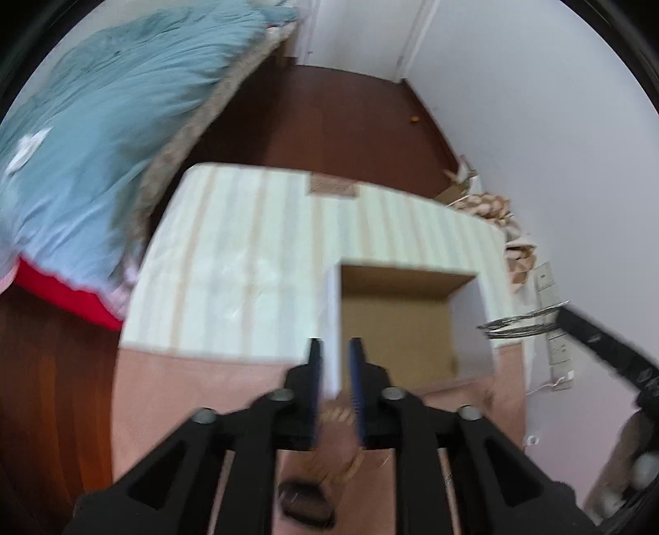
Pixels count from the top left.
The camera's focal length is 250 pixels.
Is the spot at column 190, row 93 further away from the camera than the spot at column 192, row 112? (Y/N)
N

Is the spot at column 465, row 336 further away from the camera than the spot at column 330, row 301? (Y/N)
Y

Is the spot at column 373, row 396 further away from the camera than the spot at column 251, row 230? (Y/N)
N

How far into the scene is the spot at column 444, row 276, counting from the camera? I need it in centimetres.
26.4

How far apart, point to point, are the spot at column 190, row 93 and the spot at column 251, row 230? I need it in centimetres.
33.4

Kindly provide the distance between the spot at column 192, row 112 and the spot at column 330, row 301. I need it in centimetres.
48.8

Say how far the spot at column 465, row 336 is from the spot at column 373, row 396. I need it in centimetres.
24.5

